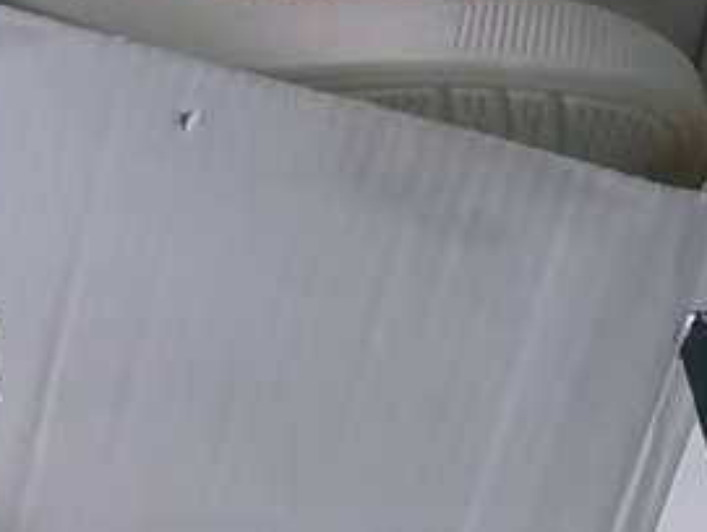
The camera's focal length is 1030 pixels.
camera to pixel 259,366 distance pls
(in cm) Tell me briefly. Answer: Along the camera's viewing axis, pixel 259,366 is 17.2 centimetres out.
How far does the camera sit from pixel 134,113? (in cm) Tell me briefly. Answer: The distance from the camera to pixel 134,113 is 17.4 centimetres.
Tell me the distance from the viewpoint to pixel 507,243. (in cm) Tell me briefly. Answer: The camera is separated from pixel 507,243 by 16.7 centimetres.
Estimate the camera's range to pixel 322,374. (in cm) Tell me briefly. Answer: The distance from the camera to pixel 322,374 is 17.1 centimetres.
